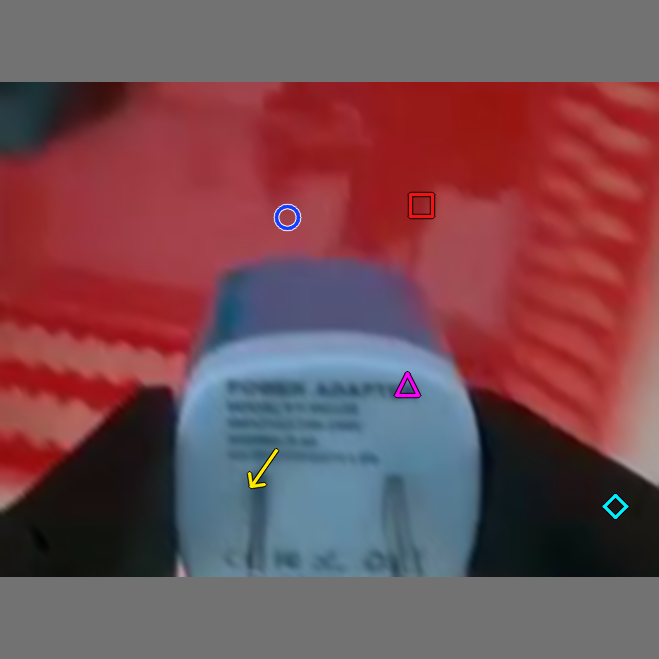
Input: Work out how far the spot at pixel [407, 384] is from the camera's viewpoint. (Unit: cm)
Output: 8.4 centimetres
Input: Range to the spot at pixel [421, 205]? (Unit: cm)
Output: 19.6 centimetres
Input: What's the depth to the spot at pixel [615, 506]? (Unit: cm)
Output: 8.0 centimetres
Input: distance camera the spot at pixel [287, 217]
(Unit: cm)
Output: 20.1 centimetres
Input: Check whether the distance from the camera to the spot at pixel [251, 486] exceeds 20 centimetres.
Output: No
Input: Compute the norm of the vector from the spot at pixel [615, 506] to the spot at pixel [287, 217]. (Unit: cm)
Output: 13.0 centimetres
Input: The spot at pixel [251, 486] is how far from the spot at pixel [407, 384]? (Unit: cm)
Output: 1.7 centimetres
